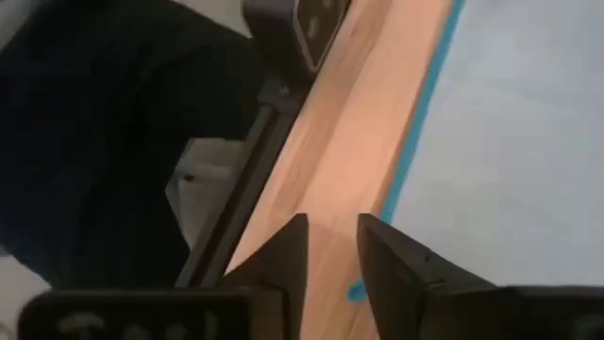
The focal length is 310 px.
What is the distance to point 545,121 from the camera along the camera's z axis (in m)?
0.14

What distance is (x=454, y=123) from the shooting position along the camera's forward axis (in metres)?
0.15

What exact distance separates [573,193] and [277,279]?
0.476ft

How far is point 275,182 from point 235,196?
0.88 inches

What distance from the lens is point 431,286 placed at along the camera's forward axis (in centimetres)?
5.9

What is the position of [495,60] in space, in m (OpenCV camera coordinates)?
(0.100, -0.057, 0.157)

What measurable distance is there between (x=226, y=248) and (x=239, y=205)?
0.075 feet

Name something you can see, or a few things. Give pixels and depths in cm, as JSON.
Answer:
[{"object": "teal hem", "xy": [415, 133], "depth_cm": 15.5}]

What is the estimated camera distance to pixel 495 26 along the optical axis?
16.2cm

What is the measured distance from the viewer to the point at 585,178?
136mm

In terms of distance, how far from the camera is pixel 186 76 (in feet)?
1.25

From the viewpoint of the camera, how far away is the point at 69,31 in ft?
1.24

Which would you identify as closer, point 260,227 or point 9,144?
point 260,227

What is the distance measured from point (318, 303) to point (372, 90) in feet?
0.37

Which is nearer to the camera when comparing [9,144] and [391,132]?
[391,132]

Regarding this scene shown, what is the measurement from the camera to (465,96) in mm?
155

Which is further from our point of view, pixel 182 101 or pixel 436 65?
pixel 182 101

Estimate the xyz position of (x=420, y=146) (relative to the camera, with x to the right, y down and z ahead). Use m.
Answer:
(0.058, -0.012, 0.152)
